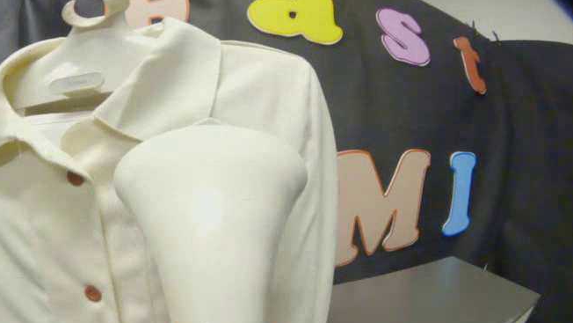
Weighing the grey bench at (423, 320) against the cream collared shirt at (45, 237) for camera distance, the nearer is the cream collared shirt.
Weighing the spot at (277, 26) against the spot at (382, 149) for camera distance, the nearer is the spot at (277, 26).
Weighing the spot at (343, 97) against the spot at (58, 74) for camera distance, the nearer is the spot at (58, 74).
Weighing the spot at (307, 259) against the spot at (75, 222) for camera distance, the nearer is the spot at (75, 222).
